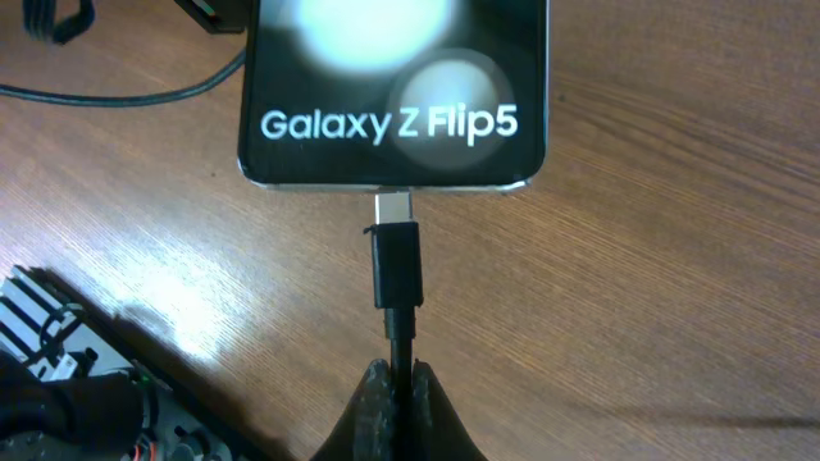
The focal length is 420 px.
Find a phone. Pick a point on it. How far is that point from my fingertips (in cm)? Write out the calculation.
Where the fingertips would meet: at (405, 381), depth ≈ 9.5 cm
Phone: at (393, 96), depth ≈ 8.2 cm
Forward = object depth − fingertip depth = 8.2 − 9.5 = -1.3 cm
Right of the fingertips ≈ -0.2 cm
Down from the fingertips ≈ -6.1 cm
Total distance = √(forward² + right² + down²) = √((-1.3)² + (-0.2)² + (-6.1)²) = 6.2 cm
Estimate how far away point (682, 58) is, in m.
0.30
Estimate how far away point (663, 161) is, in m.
0.29
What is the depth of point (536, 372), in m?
0.28
